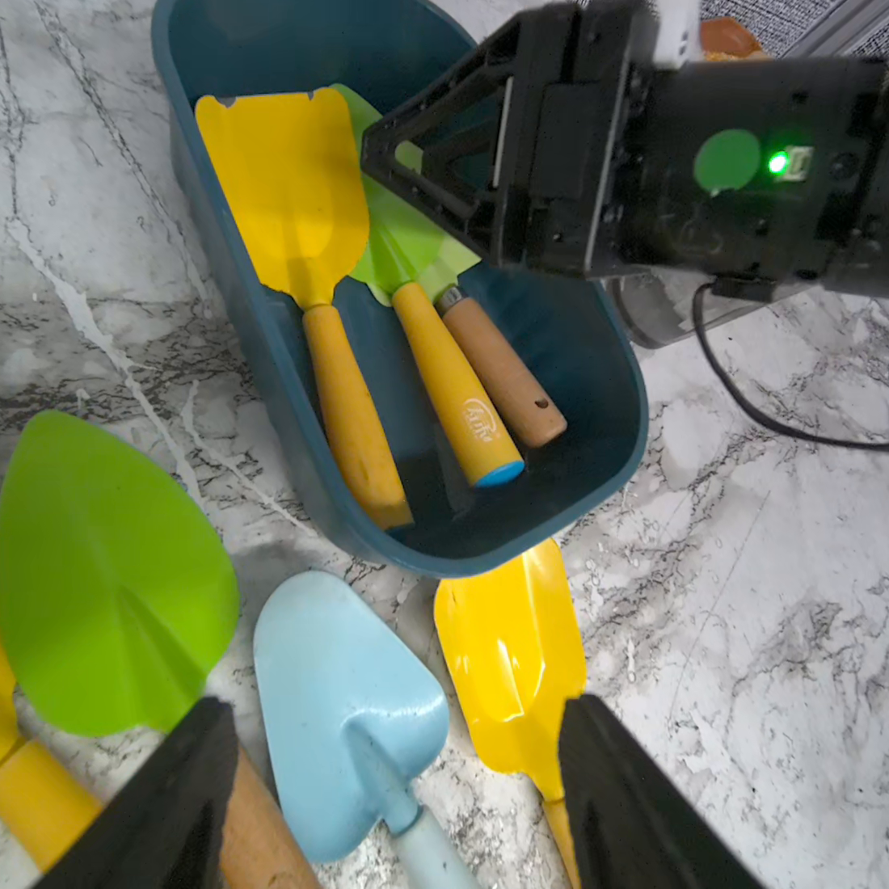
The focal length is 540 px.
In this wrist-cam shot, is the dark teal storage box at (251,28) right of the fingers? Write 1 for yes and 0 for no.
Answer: 0
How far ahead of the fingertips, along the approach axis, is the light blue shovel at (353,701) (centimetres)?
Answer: 7.6 cm.
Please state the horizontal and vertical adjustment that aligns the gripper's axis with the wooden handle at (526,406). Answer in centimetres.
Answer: 6.4 cm to the right, 2.5 cm down.
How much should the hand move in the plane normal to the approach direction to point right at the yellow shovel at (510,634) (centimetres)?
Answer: 5.3 cm to the right, 10.0 cm down.
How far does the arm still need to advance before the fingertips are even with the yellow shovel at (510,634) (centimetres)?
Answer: 10.8 cm.
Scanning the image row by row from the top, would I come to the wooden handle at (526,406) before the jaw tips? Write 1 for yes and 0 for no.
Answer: 1.
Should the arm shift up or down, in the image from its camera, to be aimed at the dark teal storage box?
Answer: Up.
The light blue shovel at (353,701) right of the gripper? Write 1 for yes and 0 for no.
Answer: 0
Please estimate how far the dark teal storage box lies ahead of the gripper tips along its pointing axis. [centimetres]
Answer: 21.4 cm.
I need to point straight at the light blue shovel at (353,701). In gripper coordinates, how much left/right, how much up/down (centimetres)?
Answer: 1.4 cm to the left, 9.8 cm down.
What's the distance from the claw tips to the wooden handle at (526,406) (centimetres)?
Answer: 18.0 cm.
